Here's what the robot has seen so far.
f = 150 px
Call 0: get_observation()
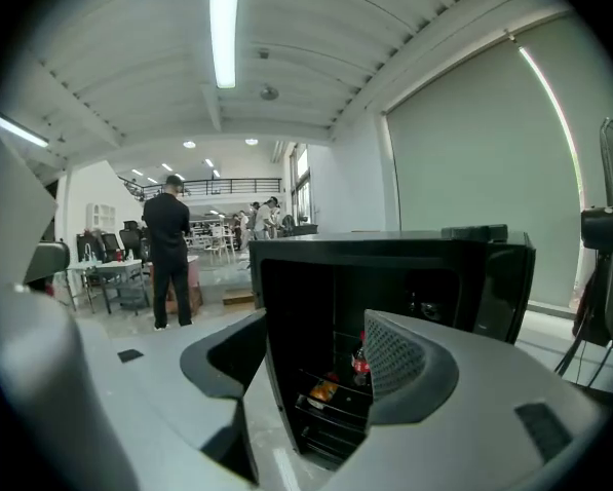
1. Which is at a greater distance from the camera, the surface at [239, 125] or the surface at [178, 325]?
surface at [239, 125]
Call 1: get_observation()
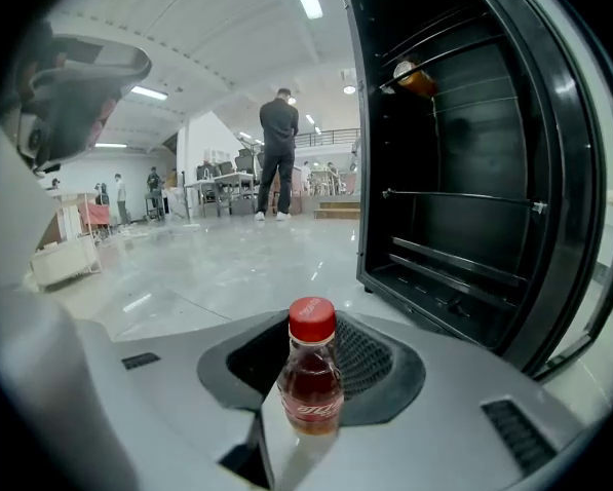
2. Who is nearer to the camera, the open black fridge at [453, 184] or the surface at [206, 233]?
open black fridge at [453, 184]
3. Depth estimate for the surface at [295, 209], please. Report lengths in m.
2.59
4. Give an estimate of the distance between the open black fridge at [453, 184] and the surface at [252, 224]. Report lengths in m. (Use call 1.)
1.75
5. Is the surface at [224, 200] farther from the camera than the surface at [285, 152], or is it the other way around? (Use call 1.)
surface at [224, 200]
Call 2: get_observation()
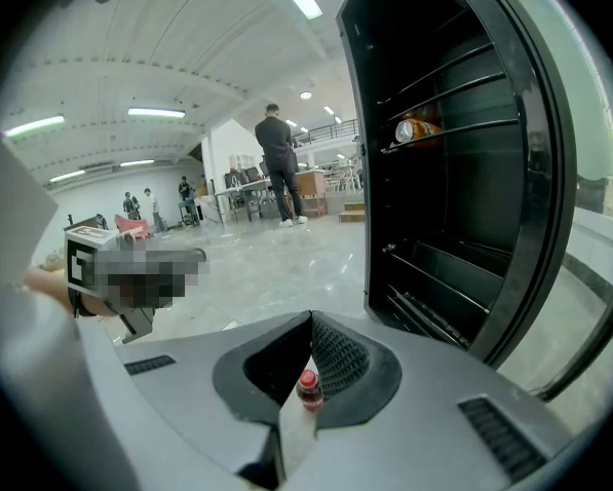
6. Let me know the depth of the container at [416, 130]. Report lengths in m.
0.24
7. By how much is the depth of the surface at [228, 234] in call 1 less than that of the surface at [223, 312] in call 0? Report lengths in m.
0.59
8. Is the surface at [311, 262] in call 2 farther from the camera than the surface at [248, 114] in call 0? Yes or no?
no
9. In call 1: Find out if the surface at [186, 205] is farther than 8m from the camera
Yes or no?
no
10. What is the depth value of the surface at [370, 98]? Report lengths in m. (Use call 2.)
0.29
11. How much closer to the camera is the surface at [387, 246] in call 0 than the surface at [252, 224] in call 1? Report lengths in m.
1.55
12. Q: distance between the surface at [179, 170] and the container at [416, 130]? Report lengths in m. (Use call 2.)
7.87
